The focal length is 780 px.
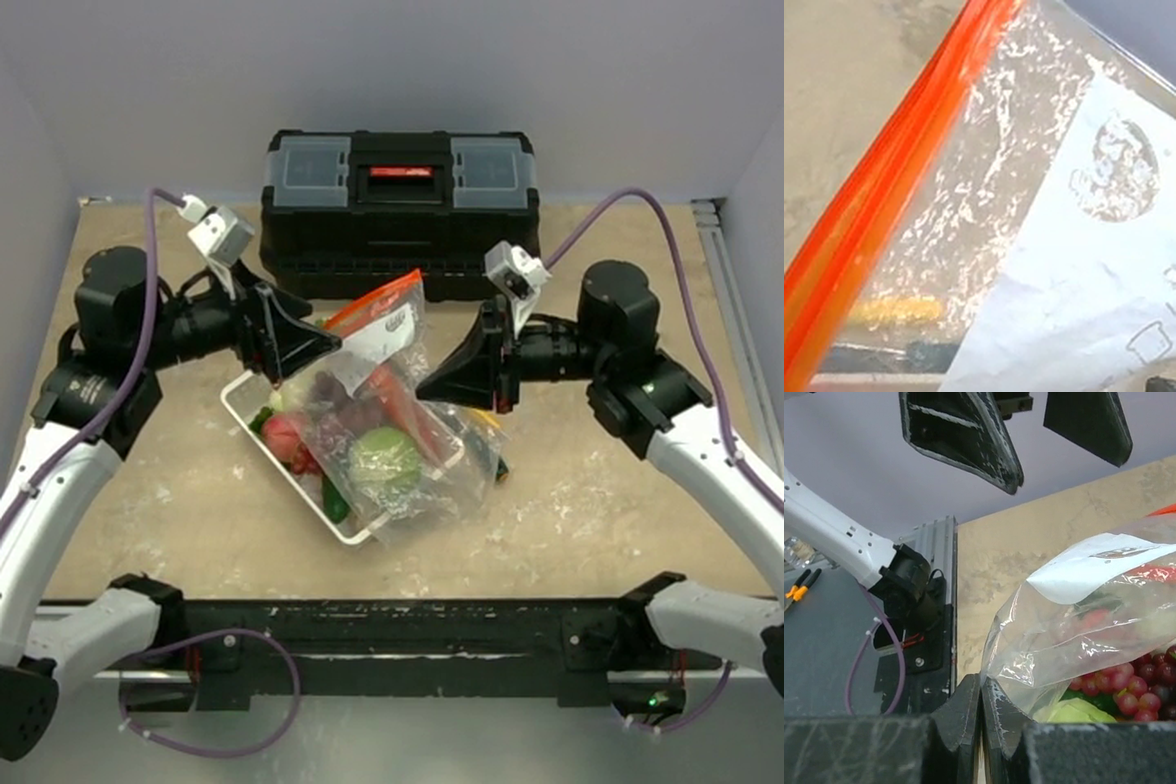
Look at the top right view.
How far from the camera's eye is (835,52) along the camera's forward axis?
66.4cm

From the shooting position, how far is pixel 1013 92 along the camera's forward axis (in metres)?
0.189

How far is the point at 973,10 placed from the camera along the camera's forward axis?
19.2cm

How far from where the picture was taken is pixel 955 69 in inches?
7.42

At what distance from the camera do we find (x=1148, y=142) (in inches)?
7.41

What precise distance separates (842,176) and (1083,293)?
42.9cm

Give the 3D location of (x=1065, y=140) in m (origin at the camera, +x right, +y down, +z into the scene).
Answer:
(0.020, -0.013, 0.187)

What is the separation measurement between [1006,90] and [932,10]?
574mm

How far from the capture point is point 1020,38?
0.191 metres

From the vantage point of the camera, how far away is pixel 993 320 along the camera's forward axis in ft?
0.592

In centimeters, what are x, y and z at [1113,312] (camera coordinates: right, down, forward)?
(3.2, 2.8, 18.2)

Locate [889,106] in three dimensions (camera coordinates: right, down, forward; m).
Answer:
(-0.075, -0.072, 0.650)

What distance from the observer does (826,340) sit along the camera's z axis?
7.08 inches

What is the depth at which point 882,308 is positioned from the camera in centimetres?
18.7
